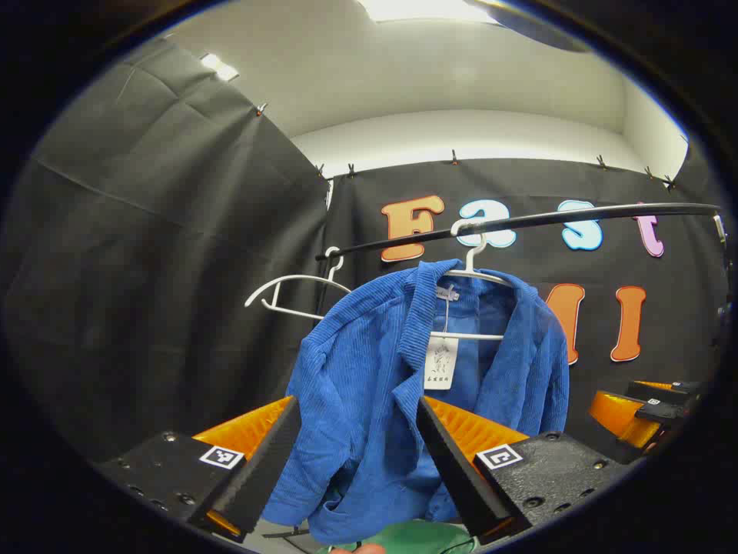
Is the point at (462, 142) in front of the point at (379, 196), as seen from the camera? nope
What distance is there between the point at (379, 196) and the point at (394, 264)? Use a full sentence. The direct distance between the point at (379, 196) and the point at (394, 264) works out to 15.0 inches.
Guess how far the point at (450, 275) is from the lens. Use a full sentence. From the lens, the point at (450, 275) is about 12.1 inches away.
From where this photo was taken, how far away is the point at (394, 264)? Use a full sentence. In this image, the depth of the point at (394, 264) is roughly 37.7 inches.
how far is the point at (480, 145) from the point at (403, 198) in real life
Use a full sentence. The distance of the point at (403, 198) from the point at (480, 145) is about 49.2 inches.
